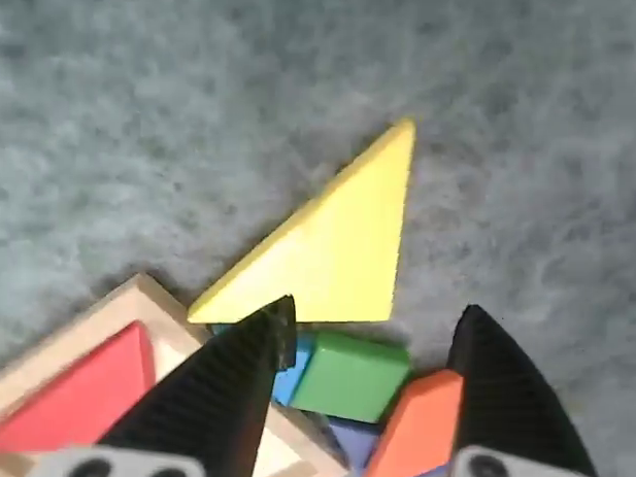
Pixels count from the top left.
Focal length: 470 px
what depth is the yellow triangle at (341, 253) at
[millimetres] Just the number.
140
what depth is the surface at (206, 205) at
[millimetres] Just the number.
139
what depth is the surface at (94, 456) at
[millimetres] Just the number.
73
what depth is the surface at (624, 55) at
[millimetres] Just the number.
115
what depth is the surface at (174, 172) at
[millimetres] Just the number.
133
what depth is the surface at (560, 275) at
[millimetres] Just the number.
151
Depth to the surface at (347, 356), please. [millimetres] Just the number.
160
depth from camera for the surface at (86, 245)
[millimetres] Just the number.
147
